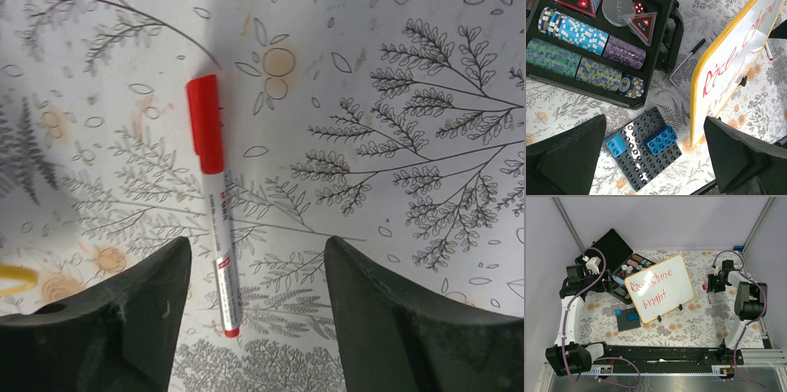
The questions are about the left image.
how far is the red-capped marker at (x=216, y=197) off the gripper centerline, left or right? 1.9 centimeters to the left.
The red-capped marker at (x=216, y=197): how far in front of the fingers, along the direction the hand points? 2.8 centimeters.
